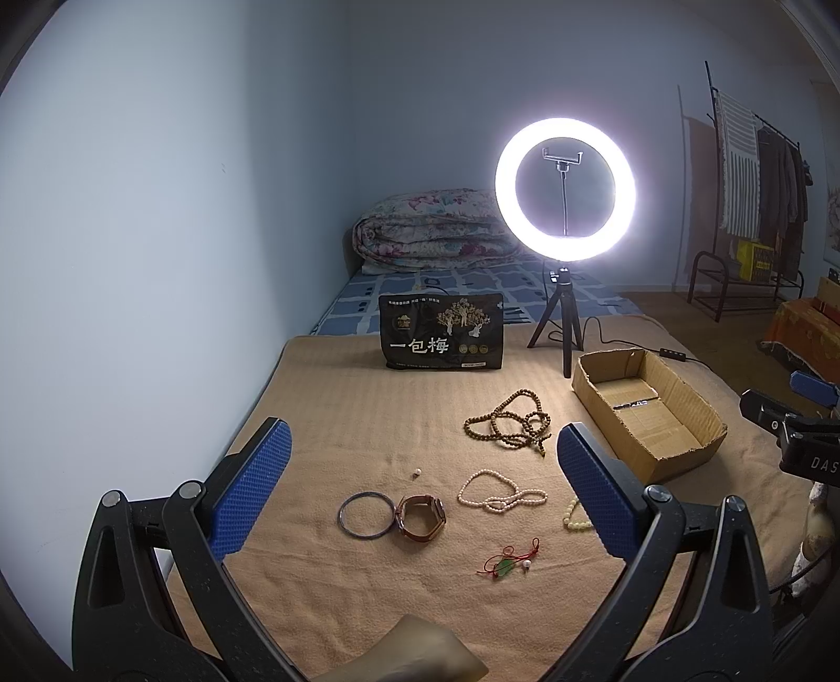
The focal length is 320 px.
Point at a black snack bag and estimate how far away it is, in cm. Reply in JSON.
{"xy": [441, 339], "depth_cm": 61.6}
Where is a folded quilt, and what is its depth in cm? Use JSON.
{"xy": [436, 231], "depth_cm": 127.7}
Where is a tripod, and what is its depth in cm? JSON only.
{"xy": [565, 197], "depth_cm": 49.6}
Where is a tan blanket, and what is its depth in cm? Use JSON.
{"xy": [336, 399], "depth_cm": 55.9}
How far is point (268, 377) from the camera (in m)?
0.629
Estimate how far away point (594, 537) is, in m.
0.272
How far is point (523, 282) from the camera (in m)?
1.138
